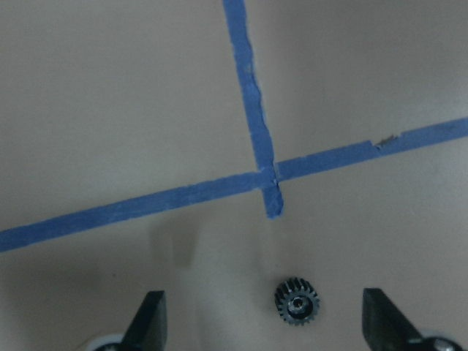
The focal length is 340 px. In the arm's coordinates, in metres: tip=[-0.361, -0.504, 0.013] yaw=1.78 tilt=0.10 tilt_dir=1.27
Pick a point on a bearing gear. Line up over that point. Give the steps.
Bearing gear: pixel (298, 300)
Going straight down, the gripper lands at: (256, 280)
Error right in the image: about 0.021 m
Error up in the image: about -0.010 m
Image right, in the arm's axes = (cos(yaw), sin(yaw)) = (cos(1.78), sin(1.78)) = (-0.208, 0.978)
Image up, in the arm's axes = (-sin(yaw), cos(yaw)) = (-0.978, -0.208)
Move = error right * image right + error up * image up = 0.021 * (-0.208, 0.978) + (-0.010) * (-0.978, -0.208) = (0.005, 0.023) m
Target = tip + move = (-0.361, -0.504) + (0.005, 0.023) = (-0.356, -0.481) m
Distance to move = sqrt(0.005^2 + 0.023^2) = 0.024 m
Lined up before moving (within 0.02 m)? 0.024 >= 0.02, so no
